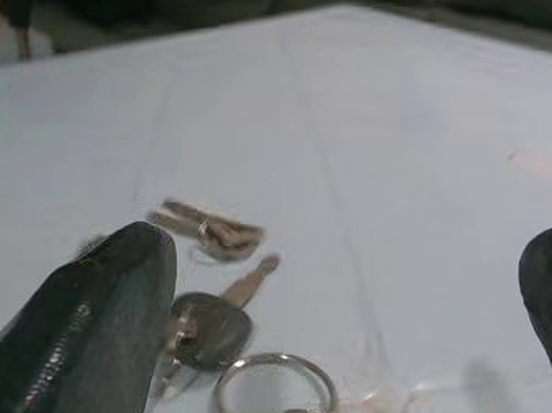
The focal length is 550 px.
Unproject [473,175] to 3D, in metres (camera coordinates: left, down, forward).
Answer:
(-0.127, -0.020, 0.349)

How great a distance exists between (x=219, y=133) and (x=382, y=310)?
0.185m

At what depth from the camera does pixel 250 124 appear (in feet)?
1.267

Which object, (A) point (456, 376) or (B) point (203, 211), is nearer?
(A) point (456, 376)

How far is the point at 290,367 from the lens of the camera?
197mm

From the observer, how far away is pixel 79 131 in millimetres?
350

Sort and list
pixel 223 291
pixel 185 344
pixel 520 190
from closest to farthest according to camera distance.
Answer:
1. pixel 185 344
2. pixel 223 291
3. pixel 520 190

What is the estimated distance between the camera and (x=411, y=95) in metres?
0.482

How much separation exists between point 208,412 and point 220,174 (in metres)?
0.163

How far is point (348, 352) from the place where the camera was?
0.675 feet

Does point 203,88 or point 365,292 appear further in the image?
point 203,88

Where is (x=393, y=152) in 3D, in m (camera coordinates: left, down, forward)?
(-0.079, -0.036, 0.369)

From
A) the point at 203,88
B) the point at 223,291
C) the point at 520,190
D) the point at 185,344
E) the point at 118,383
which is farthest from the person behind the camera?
the point at 203,88

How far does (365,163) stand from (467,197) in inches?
2.63

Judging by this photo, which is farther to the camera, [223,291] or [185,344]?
[223,291]

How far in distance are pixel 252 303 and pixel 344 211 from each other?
0.301 feet

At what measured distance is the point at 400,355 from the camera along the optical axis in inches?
8.13

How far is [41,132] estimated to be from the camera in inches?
13.49

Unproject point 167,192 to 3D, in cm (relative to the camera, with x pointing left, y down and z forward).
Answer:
(5.7, -0.7, 29.5)

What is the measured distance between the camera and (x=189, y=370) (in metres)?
0.193

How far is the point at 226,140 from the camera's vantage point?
359 mm

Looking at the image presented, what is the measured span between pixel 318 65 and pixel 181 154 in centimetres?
24.5

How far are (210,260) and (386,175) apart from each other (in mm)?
139
